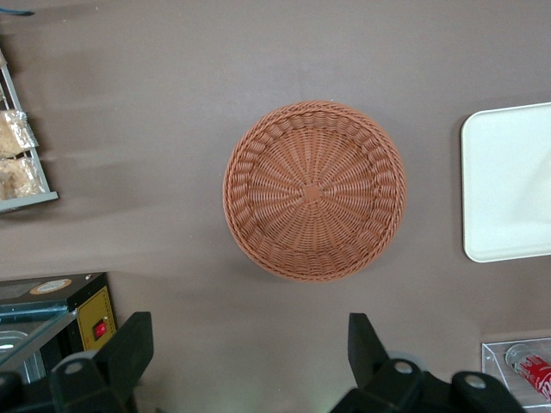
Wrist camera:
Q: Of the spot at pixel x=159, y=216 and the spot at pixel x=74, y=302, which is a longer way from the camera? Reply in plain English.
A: That's the spot at pixel x=159, y=216.
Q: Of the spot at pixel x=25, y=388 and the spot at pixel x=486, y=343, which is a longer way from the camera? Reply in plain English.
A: That's the spot at pixel x=486, y=343.
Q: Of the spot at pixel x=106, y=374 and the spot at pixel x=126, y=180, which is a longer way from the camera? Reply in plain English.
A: That's the spot at pixel x=126, y=180.
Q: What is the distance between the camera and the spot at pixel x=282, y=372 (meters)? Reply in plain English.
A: Roughly 0.658m from the viewpoint.
